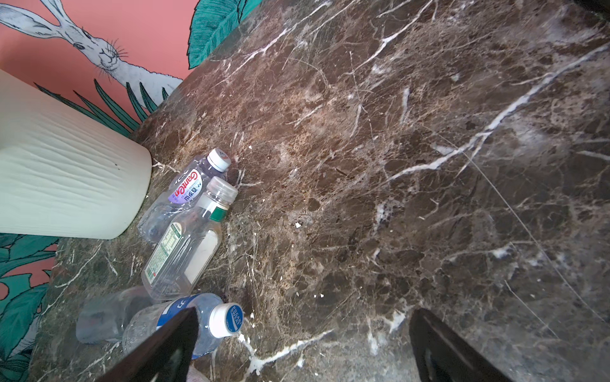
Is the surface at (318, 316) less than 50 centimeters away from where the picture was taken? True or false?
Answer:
true
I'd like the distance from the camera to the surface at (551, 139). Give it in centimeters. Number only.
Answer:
17.1
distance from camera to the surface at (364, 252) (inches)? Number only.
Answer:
8.5
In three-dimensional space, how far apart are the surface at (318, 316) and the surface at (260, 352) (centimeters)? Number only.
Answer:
8.2
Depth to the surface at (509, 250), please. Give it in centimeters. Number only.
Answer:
16.5
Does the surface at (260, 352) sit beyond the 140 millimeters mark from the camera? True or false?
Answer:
true
